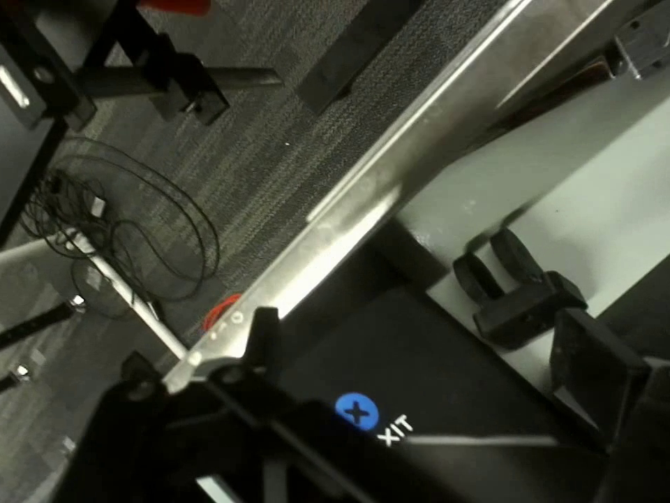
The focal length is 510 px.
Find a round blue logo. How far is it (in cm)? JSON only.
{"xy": [355, 407], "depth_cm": 24.0}
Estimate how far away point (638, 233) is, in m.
0.203
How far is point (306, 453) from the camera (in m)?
0.084
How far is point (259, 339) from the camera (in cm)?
13.4
